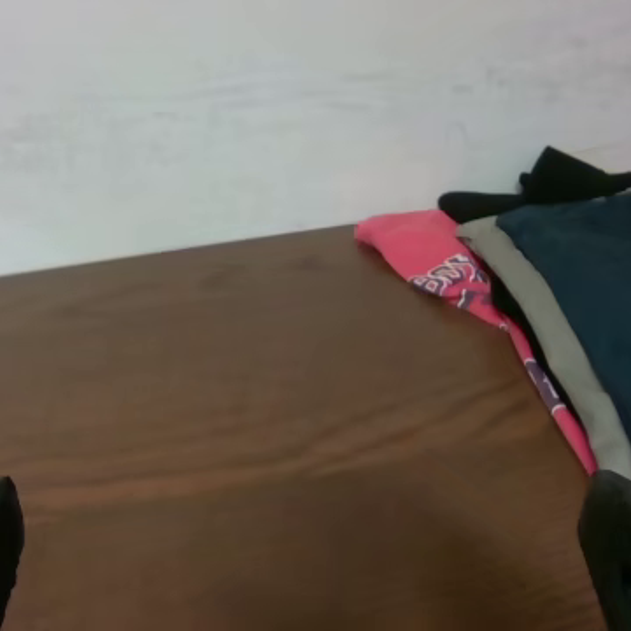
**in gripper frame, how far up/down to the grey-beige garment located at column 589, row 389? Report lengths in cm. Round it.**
It's 10 centimetres down.

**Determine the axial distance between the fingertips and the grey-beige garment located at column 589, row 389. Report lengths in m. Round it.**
Around 0.20 metres to go.

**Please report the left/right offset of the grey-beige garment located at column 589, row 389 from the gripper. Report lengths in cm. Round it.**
Approximately 16 centimetres right.

